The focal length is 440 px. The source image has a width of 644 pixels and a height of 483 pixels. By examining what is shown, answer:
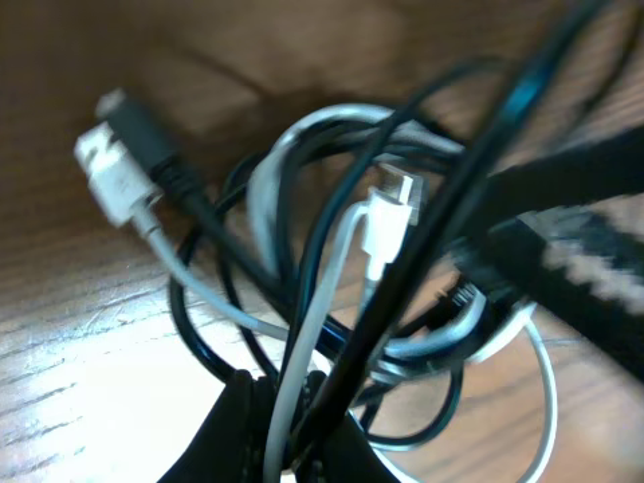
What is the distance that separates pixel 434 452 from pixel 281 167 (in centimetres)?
15.1

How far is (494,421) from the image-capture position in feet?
0.701

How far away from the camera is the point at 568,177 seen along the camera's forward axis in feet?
0.275

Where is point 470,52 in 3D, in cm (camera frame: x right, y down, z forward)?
(5.5, -7.1, 16.8)

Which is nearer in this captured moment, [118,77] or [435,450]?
[118,77]

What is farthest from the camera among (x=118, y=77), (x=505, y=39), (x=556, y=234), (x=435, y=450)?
(x=435, y=450)

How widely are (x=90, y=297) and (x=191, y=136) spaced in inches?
2.26

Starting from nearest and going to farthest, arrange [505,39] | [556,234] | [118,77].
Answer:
[556,234] → [118,77] → [505,39]

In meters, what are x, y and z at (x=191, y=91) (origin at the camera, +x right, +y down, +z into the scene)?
(-0.039, -0.045, 0.127)

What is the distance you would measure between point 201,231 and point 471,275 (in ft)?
0.246

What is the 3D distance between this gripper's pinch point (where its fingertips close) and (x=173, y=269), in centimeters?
5.0

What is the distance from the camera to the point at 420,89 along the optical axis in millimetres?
158

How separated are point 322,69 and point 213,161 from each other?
1.87 inches

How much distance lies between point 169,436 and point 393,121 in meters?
0.130

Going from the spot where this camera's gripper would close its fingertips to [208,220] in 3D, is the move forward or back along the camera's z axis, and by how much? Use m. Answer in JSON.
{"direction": "forward", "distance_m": 0.025}

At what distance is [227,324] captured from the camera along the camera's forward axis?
146 mm

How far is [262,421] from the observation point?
0.077 metres

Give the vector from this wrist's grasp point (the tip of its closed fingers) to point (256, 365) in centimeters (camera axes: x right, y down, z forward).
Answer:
(-1.4, 1.0, 5.9)

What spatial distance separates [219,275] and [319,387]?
6.8 centimetres

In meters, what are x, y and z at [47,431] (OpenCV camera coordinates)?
(-0.085, 0.059, 0.126)

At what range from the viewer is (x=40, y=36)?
108 mm

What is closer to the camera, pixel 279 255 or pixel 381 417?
pixel 279 255

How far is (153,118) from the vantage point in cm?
12.4

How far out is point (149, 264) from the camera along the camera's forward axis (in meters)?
0.131

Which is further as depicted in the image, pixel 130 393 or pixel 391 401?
pixel 391 401

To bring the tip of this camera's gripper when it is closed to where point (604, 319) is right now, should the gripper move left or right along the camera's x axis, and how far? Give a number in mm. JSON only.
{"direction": "right", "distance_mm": 60}

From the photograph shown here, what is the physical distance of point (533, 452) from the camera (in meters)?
0.231
